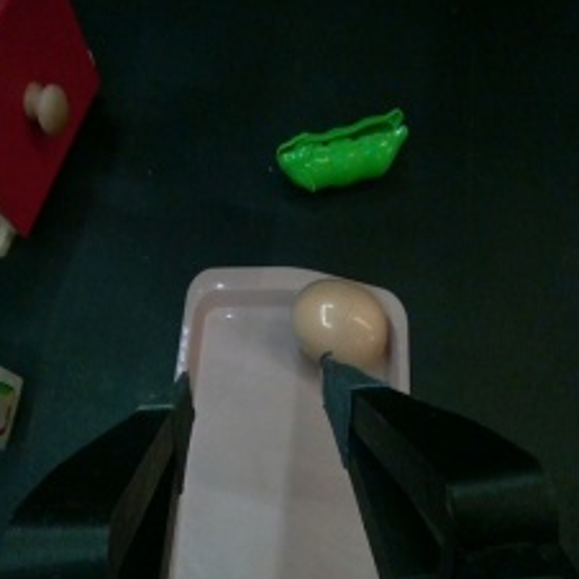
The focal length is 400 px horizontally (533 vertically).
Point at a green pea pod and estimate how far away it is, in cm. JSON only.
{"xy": [344, 152], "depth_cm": 28.8}
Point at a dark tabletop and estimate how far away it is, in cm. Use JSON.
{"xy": [488, 224], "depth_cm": 29.7}
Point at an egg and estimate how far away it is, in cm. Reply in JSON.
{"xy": [339, 321], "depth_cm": 24.2}
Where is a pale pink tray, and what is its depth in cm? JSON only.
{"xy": [257, 505], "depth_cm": 25.0}
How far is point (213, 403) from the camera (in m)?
0.27
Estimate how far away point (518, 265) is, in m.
0.29
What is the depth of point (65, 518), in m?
0.07
